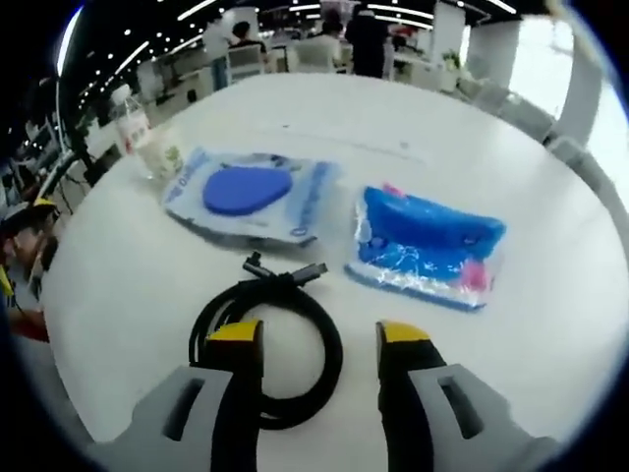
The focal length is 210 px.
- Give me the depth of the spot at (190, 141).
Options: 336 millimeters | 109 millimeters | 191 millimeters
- 336 millimeters
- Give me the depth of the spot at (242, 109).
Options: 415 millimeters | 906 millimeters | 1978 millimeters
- 415 millimeters
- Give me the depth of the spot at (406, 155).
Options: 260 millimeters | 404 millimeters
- 260 millimeters
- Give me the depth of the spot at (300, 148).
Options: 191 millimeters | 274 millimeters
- 274 millimeters
